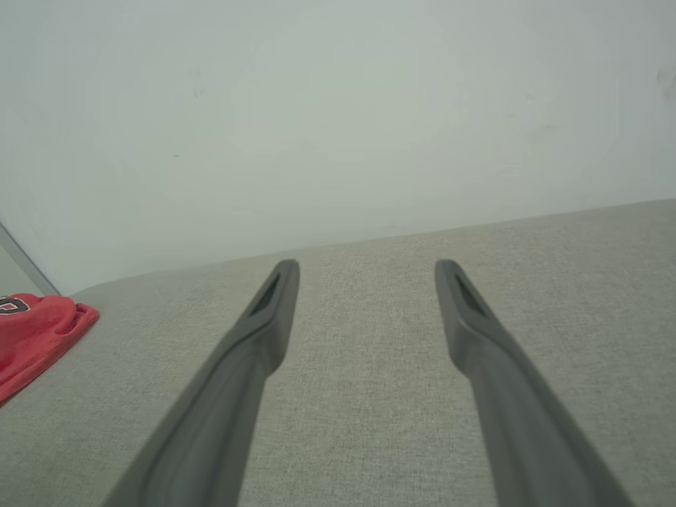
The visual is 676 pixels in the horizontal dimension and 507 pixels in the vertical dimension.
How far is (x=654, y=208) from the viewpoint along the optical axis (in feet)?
1.199

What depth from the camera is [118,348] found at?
421 millimetres

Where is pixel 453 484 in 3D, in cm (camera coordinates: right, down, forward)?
(6.7, 13.5, 19.5)

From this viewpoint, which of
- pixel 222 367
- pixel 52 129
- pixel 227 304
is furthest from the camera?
pixel 52 129

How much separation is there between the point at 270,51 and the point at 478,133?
0.345 m

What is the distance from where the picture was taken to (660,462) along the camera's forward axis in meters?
0.168

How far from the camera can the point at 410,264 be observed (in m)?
0.391

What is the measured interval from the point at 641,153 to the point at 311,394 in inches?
22.86

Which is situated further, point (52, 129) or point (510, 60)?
point (52, 129)

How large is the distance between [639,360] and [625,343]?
15mm

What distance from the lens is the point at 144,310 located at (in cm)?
48.9

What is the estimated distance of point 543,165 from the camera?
51.6cm

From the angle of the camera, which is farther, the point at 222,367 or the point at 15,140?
the point at 15,140

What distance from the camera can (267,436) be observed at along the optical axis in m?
0.258

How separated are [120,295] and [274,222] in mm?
285

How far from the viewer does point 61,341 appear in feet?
1.479

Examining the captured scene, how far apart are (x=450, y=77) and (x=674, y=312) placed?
1.324ft

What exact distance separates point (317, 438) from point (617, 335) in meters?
0.233

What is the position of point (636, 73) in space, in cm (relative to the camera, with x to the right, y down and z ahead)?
(40.9, -24.8, 42.4)

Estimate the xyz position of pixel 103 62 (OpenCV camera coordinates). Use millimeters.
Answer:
(-403, -330, 599)

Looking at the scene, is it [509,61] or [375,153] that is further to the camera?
[375,153]

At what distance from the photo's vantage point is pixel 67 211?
0.807 meters

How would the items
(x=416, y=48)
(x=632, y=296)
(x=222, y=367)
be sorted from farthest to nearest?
(x=416, y=48)
(x=632, y=296)
(x=222, y=367)
